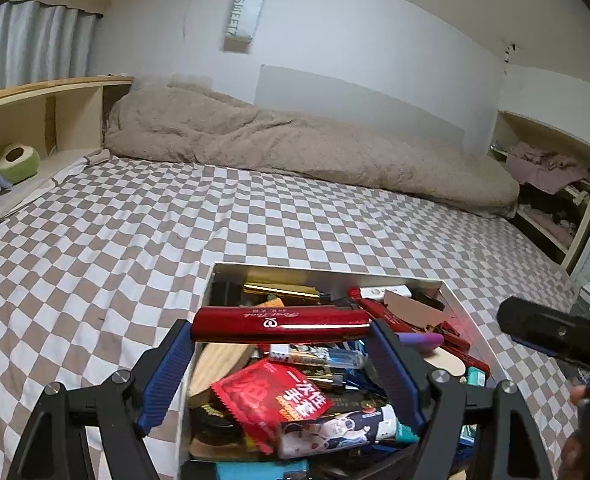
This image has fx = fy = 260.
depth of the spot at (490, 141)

The spot at (490, 141) lies at roughly 123.5 centimetres from the camera.

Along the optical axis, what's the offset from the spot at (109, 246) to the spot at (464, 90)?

From the viewpoint, the spot at (464, 90) is farther than the spot at (109, 246) by approximately 68.7 centimetres.

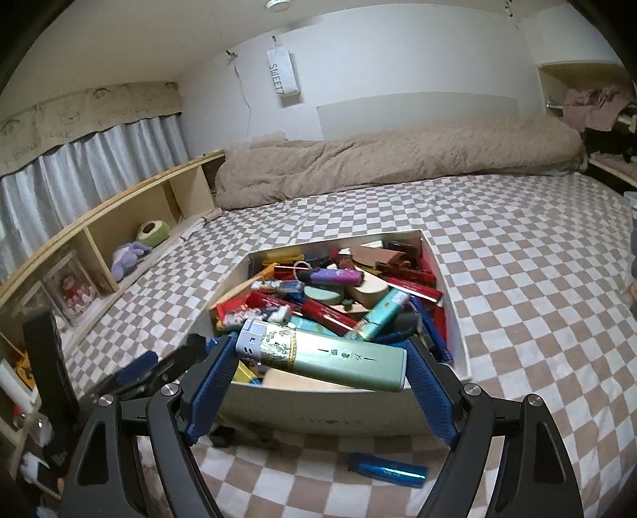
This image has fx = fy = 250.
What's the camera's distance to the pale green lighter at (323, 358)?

From the viewpoint of this photo, the pale green lighter at (323, 358) is 10.0 centimetres away.

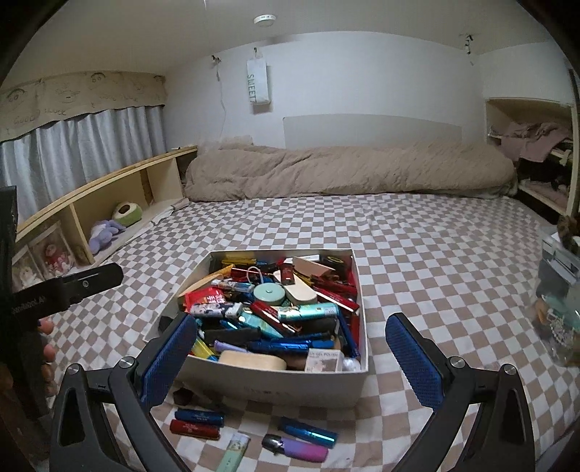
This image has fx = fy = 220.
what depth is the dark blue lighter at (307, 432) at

The dark blue lighter at (307, 432) is at a depth of 21.6 centimetres.

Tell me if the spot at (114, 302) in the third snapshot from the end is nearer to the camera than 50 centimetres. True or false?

True.

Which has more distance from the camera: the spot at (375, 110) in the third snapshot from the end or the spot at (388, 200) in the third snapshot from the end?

Between the spot at (388, 200) in the third snapshot from the end and the spot at (375, 110) in the third snapshot from the end, the more distant from the lens is the spot at (375, 110) in the third snapshot from the end.

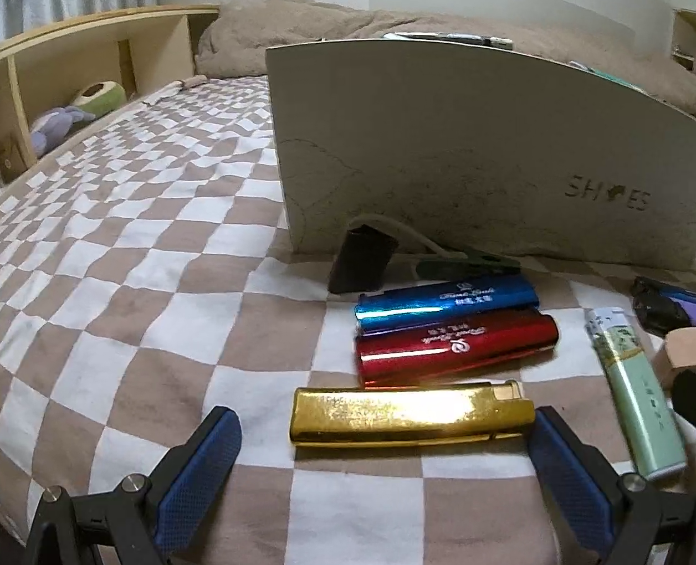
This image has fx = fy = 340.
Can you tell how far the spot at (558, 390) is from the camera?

From where the picture was taken, the spot at (558, 390) is about 10.2 centimetres away.

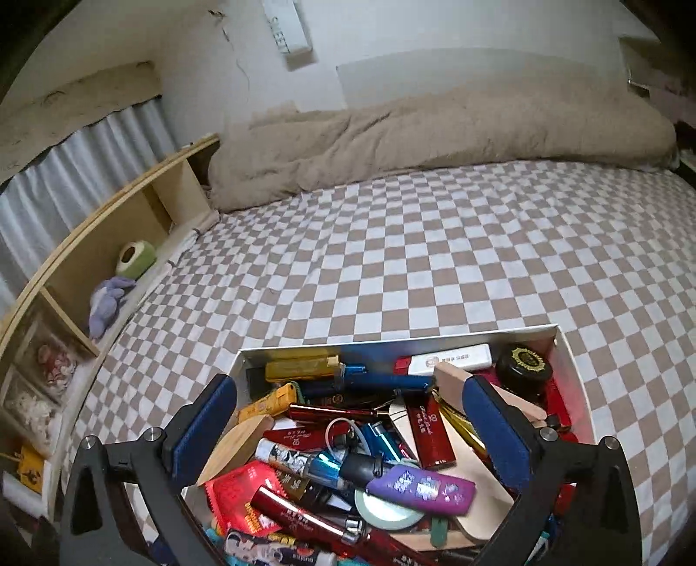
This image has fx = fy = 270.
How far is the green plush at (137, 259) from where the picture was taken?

The distance between the lens and the green plush at (137, 259) is 65.9 centimetres.

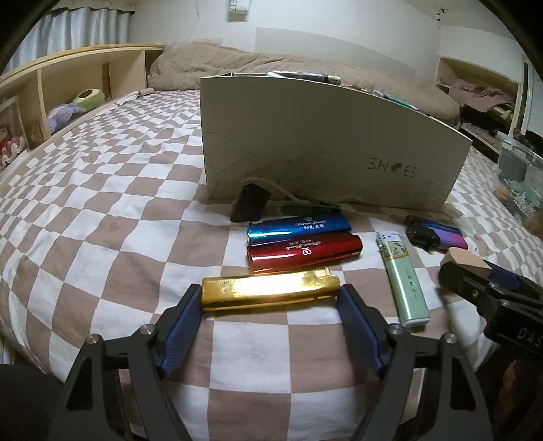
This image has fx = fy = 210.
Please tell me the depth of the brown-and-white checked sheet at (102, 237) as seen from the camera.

From the viewpoint of this photo, the brown-and-white checked sheet at (102, 237) is 12.4 centimetres away.

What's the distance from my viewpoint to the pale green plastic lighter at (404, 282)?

The pale green plastic lighter at (404, 282) lies at roughly 11.4 centimetres from the camera.

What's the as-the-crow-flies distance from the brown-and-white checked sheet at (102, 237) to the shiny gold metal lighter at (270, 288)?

In the real scene, the brown-and-white checked sheet at (102, 237) and the shiny gold metal lighter at (270, 288) are separated by 13.4 centimetres, point to point.

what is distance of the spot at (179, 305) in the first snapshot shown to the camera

The z-distance from the camera to the spot at (179, 305) in the first snapshot shown is 33.5 centimetres.

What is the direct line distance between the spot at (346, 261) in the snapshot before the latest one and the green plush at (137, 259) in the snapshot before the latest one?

Measured in 3D, the distance from the spot at (346, 261) in the snapshot before the latest one to the green plush at (137, 259) in the snapshot before the latest one is 70.2 centimetres.

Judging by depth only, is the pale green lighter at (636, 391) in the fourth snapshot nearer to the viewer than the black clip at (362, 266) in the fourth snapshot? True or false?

True.

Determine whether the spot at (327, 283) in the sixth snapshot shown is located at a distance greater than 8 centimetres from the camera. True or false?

True.

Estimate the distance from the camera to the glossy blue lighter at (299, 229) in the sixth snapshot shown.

From where the picture was taken, the glossy blue lighter at (299, 229) in the sixth snapshot shown is about 14.8 centimetres away.

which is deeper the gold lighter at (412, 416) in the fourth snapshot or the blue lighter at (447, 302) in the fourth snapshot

Of the pair the gold lighter at (412, 416) in the fourth snapshot and the blue lighter at (447, 302) in the fourth snapshot, the one farther out is the blue lighter.

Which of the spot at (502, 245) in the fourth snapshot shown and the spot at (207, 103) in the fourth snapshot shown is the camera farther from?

When the spot at (502, 245) in the fourth snapshot shown and the spot at (207, 103) in the fourth snapshot shown are compared by camera distance, the farther is the spot at (207, 103) in the fourth snapshot shown.

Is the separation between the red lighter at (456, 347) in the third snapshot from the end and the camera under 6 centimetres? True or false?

False.

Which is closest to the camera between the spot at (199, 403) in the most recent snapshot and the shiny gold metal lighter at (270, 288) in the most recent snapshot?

Of the shiny gold metal lighter at (270, 288) in the most recent snapshot and the spot at (199, 403) in the most recent snapshot, the one nearer the lens is the spot at (199, 403) in the most recent snapshot.

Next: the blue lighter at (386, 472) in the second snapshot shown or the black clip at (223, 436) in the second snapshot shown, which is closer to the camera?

Out of the blue lighter at (386, 472) in the second snapshot shown and the black clip at (223, 436) in the second snapshot shown, closest to the camera is the blue lighter.

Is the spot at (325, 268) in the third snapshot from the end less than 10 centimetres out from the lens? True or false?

False.

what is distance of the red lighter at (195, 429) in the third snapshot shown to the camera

From the lens, the red lighter at (195, 429) in the third snapshot shown is about 21.4 centimetres away.

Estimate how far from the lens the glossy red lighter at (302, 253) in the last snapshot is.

The camera is separated from the glossy red lighter at (302, 253) in the last snapshot by 13.0 centimetres.

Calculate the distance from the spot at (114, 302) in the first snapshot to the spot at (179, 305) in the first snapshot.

The distance from the spot at (114, 302) in the first snapshot to the spot at (179, 305) in the first snapshot is 9.8 centimetres.

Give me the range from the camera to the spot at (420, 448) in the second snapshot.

Measured from the camera, the spot at (420, 448) in the second snapshot is 19.0 centimetres away.

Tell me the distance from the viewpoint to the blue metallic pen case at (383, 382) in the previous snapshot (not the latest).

The blue metallic pen case at (383, 382) in the previous snapshot (not the latest) appears at a camera distance of 19.9 centimetres.

